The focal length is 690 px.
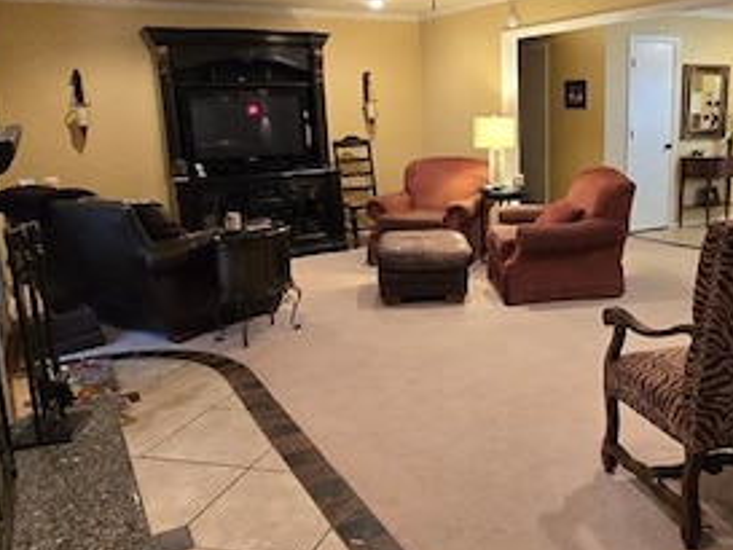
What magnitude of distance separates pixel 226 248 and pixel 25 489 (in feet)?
7.39

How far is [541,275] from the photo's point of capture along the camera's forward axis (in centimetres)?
478

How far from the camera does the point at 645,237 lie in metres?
6.93

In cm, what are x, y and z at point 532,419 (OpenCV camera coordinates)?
(79, 66, 310)

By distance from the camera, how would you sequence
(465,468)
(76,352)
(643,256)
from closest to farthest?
1. (465,468)
2. (76,352)
3. (643,256)

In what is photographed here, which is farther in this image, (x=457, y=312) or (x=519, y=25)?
(x=519, y=25)

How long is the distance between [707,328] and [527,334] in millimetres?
2337

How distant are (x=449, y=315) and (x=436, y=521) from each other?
242 cm

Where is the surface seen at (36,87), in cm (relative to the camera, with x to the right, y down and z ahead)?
(-286, -172, 676)

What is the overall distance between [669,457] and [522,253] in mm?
2255

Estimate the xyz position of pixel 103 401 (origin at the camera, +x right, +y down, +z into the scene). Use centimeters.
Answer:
(-101, 50, 305)

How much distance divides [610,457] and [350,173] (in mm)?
5731

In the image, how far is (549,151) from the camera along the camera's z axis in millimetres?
7611

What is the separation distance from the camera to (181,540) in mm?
2514

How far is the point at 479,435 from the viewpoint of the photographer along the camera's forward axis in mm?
3014

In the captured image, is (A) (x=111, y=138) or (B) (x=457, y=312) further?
(A) (x=111, y=138)

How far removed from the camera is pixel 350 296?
5.45 meters

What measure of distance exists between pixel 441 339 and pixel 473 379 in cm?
68

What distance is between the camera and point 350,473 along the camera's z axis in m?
2.83

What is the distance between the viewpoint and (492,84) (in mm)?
6785

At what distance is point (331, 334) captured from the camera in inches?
180

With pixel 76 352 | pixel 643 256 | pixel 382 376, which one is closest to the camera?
pixel 382 376

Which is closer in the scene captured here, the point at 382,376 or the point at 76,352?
the point at 382,376
